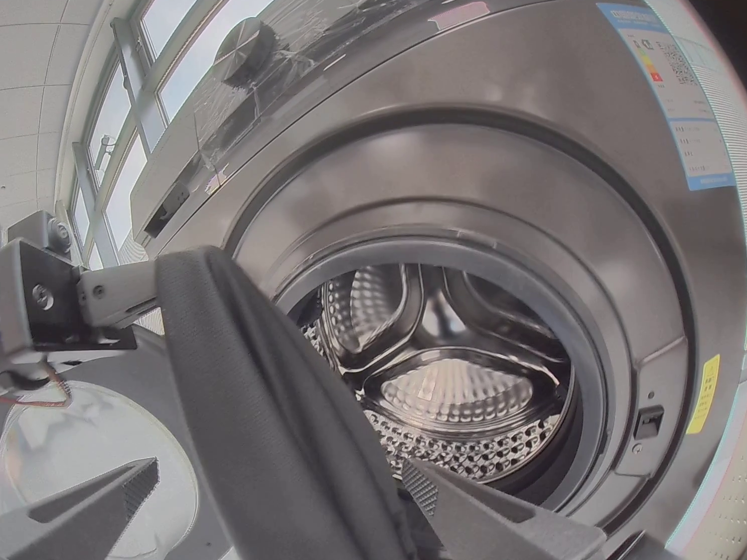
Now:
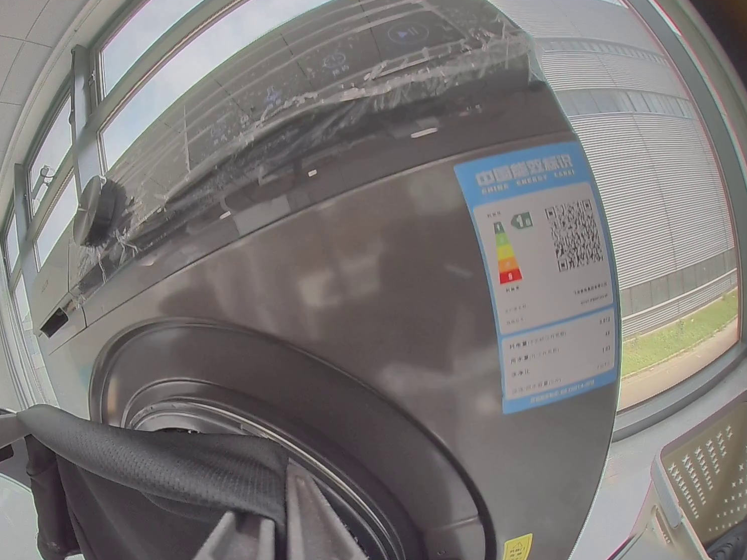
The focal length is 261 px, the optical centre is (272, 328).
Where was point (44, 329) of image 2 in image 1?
[149, 229]
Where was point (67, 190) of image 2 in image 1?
[133, 150]
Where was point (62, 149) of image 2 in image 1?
[121, 115]
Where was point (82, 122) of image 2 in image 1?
[138, 85]
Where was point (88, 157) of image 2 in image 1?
[149, 116]
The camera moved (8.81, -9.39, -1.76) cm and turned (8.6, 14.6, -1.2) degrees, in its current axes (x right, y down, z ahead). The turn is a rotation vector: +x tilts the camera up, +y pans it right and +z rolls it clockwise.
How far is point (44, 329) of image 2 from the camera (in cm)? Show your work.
Match in image 1: (149, 229)
Lens distortion: too large to triangulate
Depth: about 29.7 cm
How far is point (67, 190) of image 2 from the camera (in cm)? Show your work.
Match in image 1: (133, 150)
Lens distortion: too large to triangulate
Depth: about 140.3 cm
